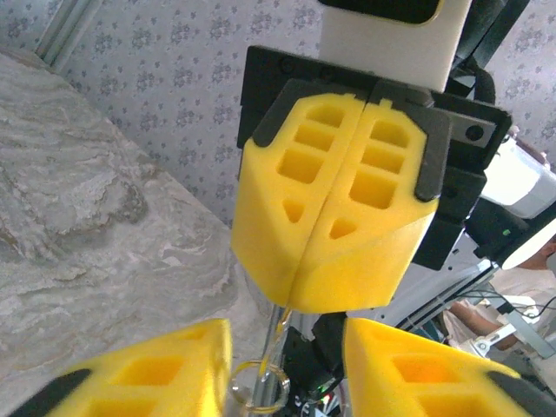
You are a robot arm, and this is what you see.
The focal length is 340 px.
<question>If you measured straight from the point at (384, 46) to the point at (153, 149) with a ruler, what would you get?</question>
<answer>29.8 inches</answer>
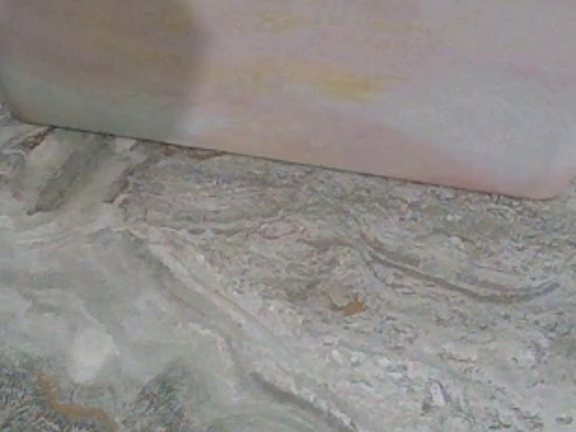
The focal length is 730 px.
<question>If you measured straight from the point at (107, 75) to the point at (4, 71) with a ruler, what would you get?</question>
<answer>1.3 inches</answer>
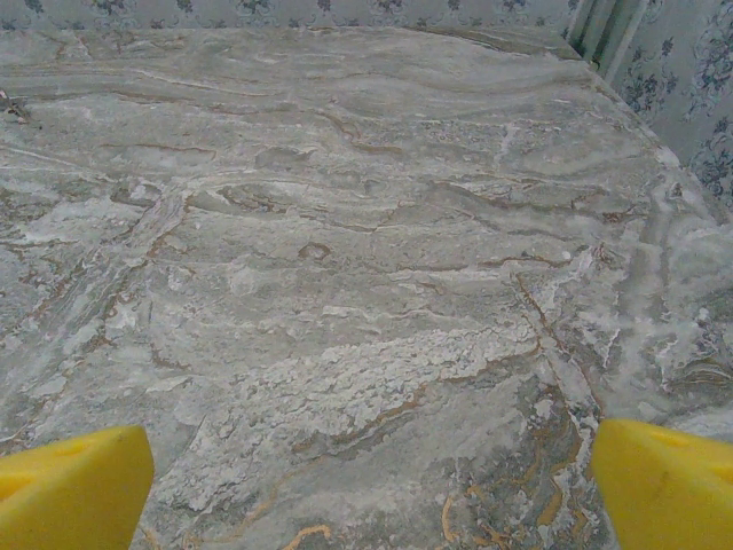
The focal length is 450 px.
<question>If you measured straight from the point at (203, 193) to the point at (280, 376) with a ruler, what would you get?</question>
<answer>4.7 inches</answer>
